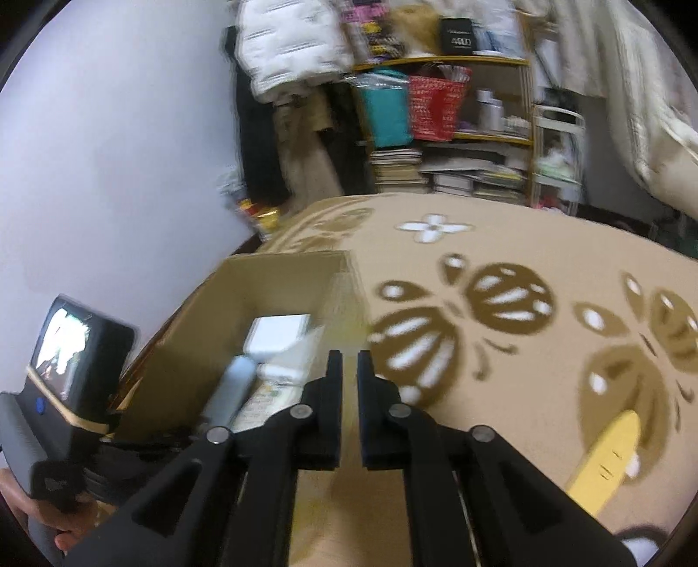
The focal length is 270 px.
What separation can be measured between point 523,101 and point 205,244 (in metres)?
1.545

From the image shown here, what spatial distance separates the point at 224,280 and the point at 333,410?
22.0 cm

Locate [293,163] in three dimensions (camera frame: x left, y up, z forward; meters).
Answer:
(0.230, 0.521, 1.013)

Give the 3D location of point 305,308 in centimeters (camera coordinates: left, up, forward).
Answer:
(4.6, -2.0, 27.8)

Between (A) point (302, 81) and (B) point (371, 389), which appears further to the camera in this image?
(A) point (302, 81)

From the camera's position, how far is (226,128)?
96.8 cm

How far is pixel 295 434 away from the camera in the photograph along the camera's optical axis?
2.63 inches

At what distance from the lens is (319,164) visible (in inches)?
40.30

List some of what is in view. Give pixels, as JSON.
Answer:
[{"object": "screen", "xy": [73, 362]}]

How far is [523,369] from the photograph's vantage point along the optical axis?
209mm

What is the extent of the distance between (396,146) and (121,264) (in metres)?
1.169

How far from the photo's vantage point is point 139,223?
776 mm

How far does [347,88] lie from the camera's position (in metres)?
0.937

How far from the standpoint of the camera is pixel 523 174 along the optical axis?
86.1 cm

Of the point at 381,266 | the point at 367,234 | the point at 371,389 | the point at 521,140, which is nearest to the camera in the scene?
the point at 371,389

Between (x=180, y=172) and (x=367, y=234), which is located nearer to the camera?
(x=367, y=234)

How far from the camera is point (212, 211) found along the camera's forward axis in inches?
41.71

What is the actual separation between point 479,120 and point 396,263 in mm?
937
